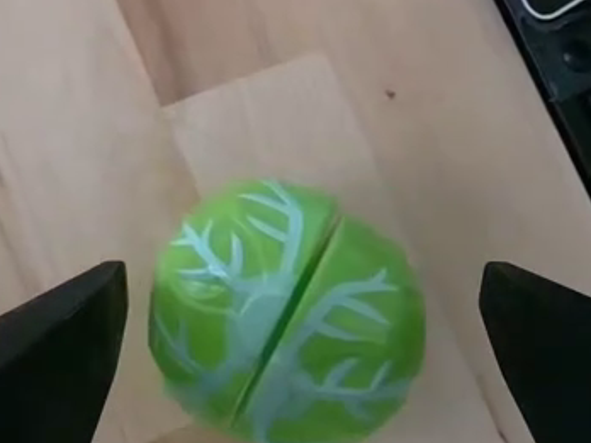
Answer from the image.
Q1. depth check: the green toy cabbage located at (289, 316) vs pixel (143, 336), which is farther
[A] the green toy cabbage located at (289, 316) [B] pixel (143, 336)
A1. [B] pixel (143, 336)

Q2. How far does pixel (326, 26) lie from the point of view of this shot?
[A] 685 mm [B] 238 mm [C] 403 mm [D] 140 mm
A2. [D] 140 mm

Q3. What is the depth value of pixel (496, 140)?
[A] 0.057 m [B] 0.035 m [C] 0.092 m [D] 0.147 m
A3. [D] 0.147 m

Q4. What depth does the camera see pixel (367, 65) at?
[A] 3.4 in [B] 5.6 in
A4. [B] 5.6 in

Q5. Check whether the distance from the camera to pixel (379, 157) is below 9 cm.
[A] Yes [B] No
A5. [B] No

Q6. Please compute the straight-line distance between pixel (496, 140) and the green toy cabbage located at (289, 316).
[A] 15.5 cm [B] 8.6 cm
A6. [B] 8.6 cm

